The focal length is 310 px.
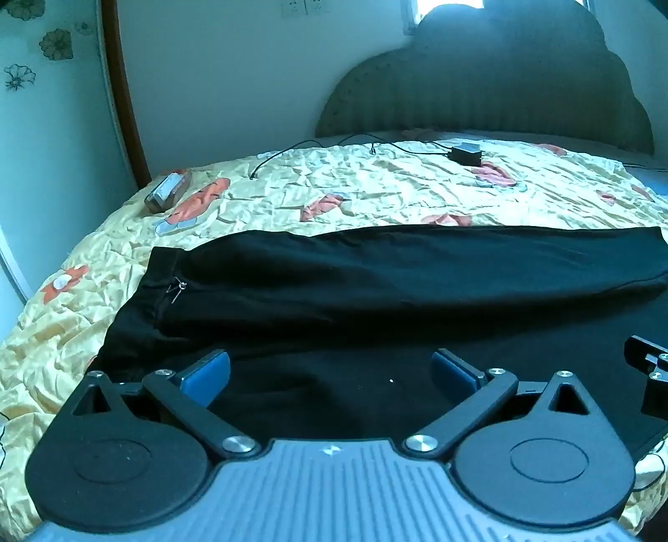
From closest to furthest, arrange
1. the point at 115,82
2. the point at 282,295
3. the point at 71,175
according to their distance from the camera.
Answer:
the point at 282,295 < the point at 71,175 < the point at 115,82

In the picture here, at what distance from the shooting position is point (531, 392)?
0.081 m

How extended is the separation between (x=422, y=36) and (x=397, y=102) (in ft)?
0.991

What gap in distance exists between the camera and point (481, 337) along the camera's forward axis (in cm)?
23.3

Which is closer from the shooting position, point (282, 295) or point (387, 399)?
point (387, 399)

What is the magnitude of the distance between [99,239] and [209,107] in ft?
2.646

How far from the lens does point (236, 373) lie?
0.228 m

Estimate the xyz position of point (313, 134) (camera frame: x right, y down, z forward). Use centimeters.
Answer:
(-7.0, -55.2, 112.6)

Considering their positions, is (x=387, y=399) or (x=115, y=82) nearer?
(x=387, y=399)

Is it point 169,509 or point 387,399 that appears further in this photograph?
point 387,399

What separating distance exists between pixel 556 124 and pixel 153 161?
1.831 meters

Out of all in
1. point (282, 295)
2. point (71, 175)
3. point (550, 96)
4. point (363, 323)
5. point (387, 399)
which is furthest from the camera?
point (550, 96)

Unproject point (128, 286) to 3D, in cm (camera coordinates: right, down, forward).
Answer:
(-26.4, 1.2, 34.5)

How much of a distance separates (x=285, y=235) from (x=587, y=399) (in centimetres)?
35.1

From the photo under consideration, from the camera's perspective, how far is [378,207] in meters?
0.456

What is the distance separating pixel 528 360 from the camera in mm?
208

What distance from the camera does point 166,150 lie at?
1.101 metres

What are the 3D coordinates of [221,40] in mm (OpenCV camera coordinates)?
(-415, -889, 872)

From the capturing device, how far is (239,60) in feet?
3.051

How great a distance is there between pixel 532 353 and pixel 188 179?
2.355 ft

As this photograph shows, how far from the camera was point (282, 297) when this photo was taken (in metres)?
0.282

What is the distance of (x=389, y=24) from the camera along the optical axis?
2.900ft

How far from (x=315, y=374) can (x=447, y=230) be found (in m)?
0.252
